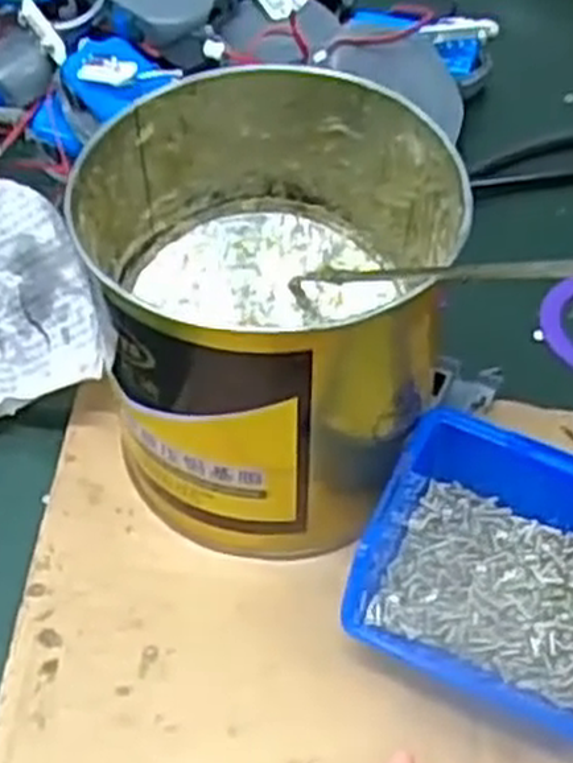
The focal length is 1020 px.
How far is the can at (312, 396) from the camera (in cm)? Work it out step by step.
Edges: (268, 66), (268, 559)
Physical size ≈ 17.5 cm
Size in the image = 559 − 66 = 493 px
Distance from the camera = focal length × physical size ÷ size in the image = 1020 × 17.5 ÷ 493 = 36.2 cm
